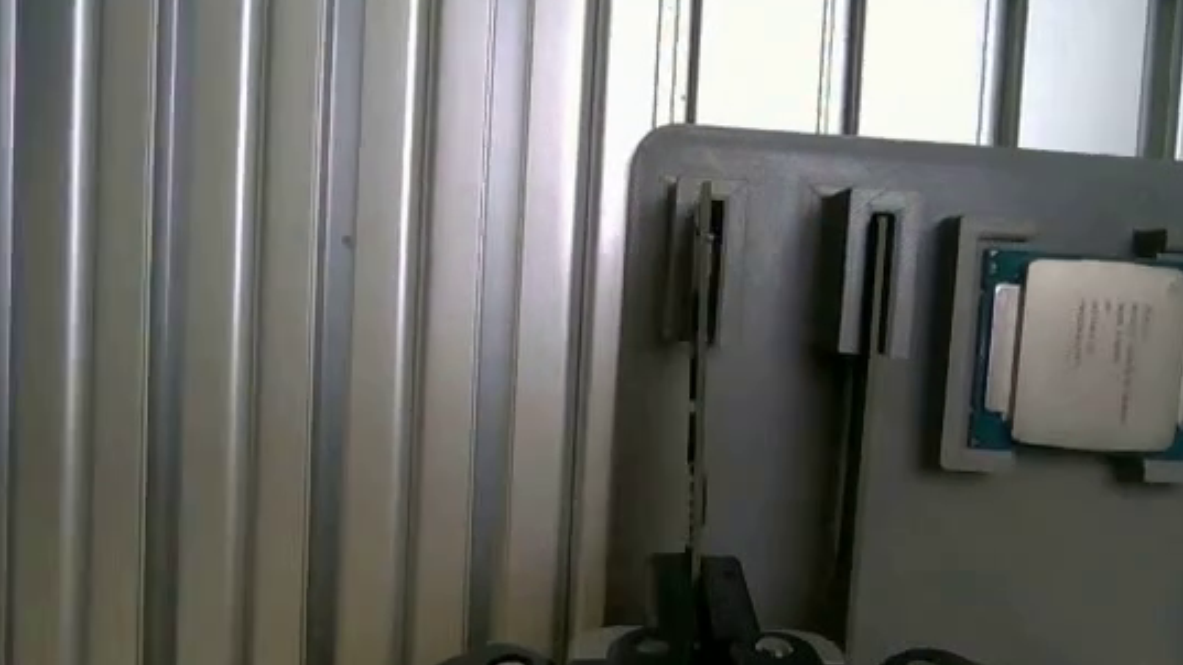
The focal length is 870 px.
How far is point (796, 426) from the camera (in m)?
0.203
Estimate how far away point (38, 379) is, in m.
0.208
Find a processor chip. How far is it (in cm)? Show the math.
Pixel: (1100, 355)
Edges: (1093, 450), (1108, 263)
Apparent size = √((1108 − 1093)² + (450 − 263)²) = 188 px
True size ≈ 4.1 cm
Distance from the camera = focal length × true size ÷ apparent size = 870 × 4.1 ÷ 188 = 19.0 cm
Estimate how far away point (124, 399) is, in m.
0.209
